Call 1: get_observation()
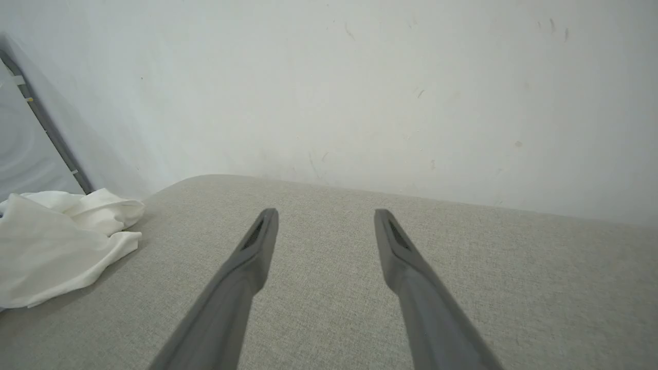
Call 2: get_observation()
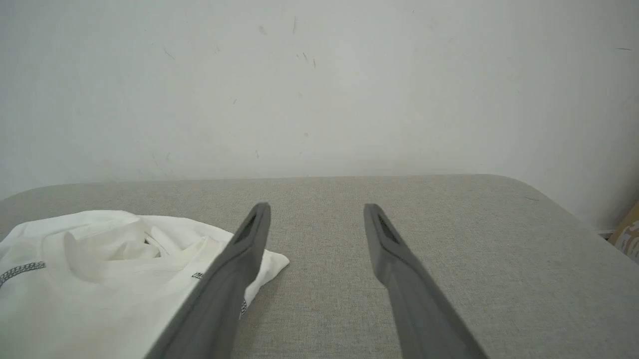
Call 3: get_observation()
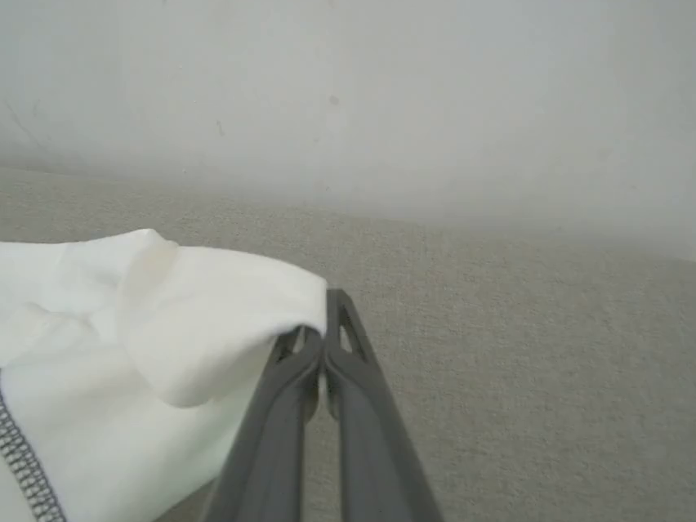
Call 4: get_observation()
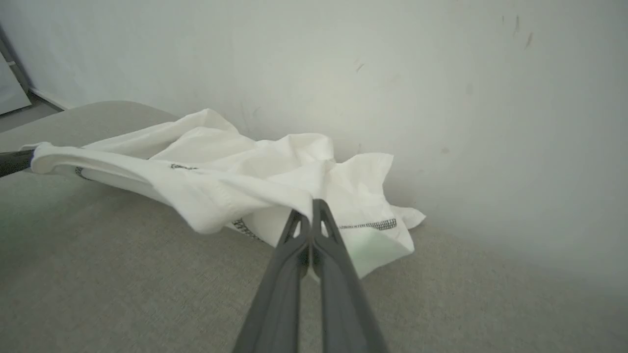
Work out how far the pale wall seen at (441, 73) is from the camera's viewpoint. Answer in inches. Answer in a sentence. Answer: The camera depth at the pale wall seen at (441, 73) is 11.9 in.
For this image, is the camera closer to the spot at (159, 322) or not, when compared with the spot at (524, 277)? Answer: yes
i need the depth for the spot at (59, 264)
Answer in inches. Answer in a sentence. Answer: Along the camera's viewing axis, the spot at (59, 264) is 7.8 in out.
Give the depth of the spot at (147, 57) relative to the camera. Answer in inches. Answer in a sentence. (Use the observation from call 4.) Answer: The spot at (147, 57) has a depth from the camera of 20.2 in.
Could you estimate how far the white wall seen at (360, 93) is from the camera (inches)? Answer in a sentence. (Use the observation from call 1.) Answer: From the lens, the white wall seen at (360, 93) is about 18.1 in away.
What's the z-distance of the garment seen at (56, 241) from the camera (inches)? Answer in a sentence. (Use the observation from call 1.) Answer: The depth of the garment seen at (56, 241) is 9.5 in.
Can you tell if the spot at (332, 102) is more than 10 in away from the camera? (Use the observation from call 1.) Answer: yes
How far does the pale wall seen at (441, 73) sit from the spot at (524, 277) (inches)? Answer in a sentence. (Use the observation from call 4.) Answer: The segment joining the spot at (524, 277) and the pale wall seen at (441, 73) has a length of 10.3 in.
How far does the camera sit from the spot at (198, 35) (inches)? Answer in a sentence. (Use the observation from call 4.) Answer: The camera depth at the spot at (198, 35) is 16.8 in.
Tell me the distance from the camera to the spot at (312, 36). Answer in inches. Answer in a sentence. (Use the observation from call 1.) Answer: The camera is separated from the spot at (312, 36) by 17.4 in.
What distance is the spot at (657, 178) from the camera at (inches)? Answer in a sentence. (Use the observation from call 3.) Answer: From where the picture was taken, the spot at (657, 178) is about 17.1 in away.
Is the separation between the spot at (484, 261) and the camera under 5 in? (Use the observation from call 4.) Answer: no
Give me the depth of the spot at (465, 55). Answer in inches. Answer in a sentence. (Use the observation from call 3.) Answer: From the look of it, the spot at (465, 55) is 13.9 in from the camera.
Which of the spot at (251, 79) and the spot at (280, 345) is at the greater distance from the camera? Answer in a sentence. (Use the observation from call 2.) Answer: Checking the spot at (251, 79) against the spot at (280, 345), the farther from the camera turns out to be the spot at (251, 79).
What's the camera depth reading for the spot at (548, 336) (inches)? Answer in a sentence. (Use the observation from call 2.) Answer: Relative to the camera, the spot at (548, 336) sits at a depth of 7.9 in.
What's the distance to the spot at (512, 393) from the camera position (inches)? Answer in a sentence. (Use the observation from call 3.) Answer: The distance from the camera to the spot at (512, 393) comes out to 10.2 in.
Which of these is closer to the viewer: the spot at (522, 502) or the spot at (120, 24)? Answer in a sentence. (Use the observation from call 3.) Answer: Of the spot at (522, 502) and the spot at (120, 24), nearest the camera position is the spot at (522, 502).
